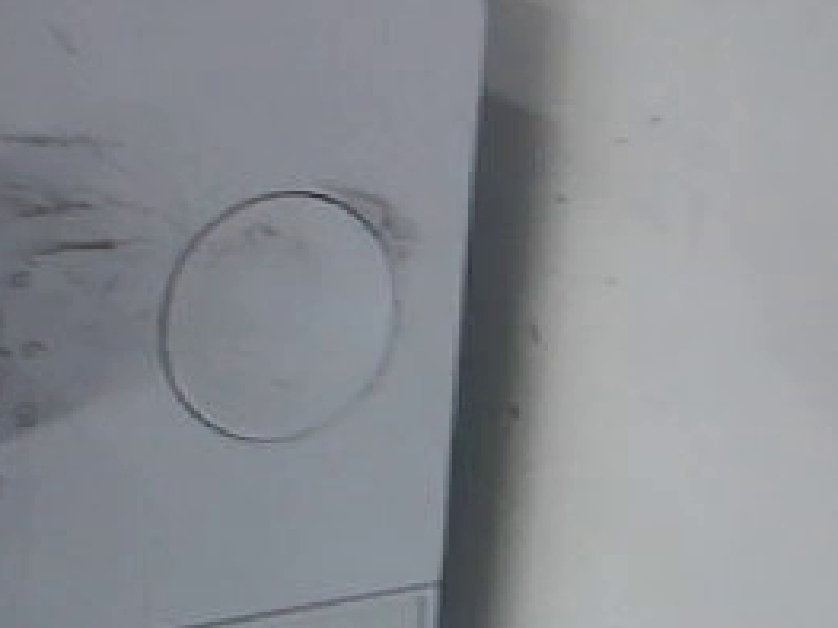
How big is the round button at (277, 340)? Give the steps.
Actual size: about 3.5 cm
Edges: (277, 192), (277, 441)
Size in the image = 441 - 192 = 249 px
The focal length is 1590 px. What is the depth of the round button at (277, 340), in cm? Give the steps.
Distance = focal length * actual size / size in the image = 1590 * 3.5 / 249 = 22.3 cm
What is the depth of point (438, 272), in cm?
22.2
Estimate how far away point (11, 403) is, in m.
0.204
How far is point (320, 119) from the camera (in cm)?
20.6
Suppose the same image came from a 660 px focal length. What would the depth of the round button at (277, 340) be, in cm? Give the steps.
Distance = focal length * actual size / size in the image = 660 * 3.5 / 249 = 9.3 cm
